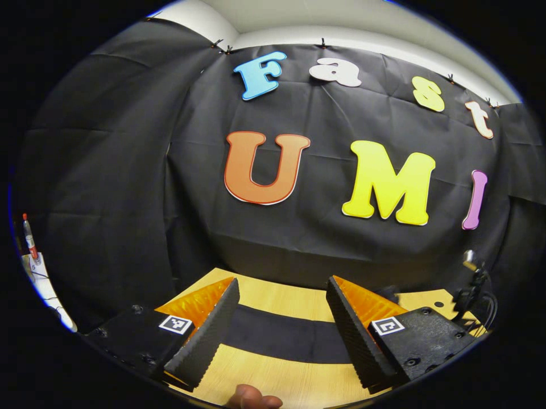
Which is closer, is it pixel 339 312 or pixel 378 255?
pixel 339 312

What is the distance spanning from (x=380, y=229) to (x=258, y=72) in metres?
0.950

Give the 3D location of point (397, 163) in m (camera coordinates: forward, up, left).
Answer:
(0.519, 0.170, -0.437)

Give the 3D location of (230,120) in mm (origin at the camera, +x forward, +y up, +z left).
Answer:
(686, 403, 186)

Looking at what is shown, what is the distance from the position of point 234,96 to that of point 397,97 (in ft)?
2.418

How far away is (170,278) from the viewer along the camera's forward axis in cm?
70.9

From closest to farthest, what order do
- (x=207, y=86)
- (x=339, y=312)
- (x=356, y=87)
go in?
1. (x=339, y=312)
2. (x=356, y=87)
3. (x=207, y=86)

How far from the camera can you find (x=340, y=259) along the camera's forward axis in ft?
1.847

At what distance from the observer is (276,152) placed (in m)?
0.622

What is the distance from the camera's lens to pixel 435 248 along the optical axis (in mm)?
487

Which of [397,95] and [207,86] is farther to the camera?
[207,86]

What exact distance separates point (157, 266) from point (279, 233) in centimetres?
59.6

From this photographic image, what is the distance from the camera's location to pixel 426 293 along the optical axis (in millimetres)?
505

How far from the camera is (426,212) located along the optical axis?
49.4 centimetres

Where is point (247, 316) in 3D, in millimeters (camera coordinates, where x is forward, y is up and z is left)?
(418, -353, 80)

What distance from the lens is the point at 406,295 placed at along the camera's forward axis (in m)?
0.528

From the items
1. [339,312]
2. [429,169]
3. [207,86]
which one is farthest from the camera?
[207,86]

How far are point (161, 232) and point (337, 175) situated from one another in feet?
2.513

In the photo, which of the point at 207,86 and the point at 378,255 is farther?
the point at 207,86

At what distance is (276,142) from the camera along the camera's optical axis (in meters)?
0.626

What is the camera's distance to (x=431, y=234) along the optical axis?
0.487 m

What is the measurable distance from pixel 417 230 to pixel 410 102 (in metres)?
0.640

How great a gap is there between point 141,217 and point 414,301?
1.204 metres
